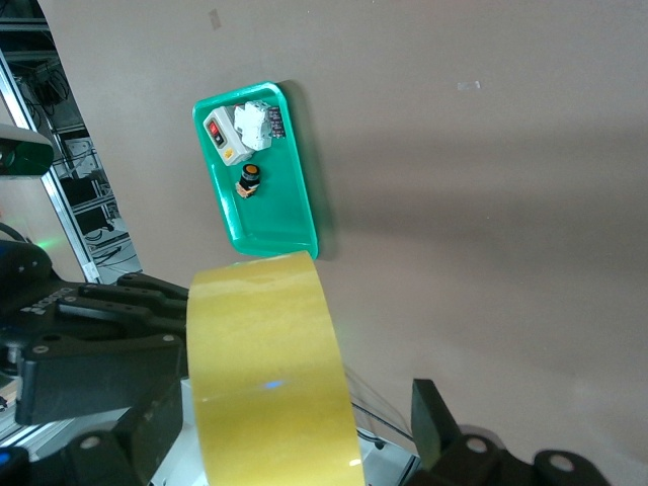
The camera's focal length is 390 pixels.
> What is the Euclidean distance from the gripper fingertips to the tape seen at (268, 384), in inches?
Looks like 2.0 inches.
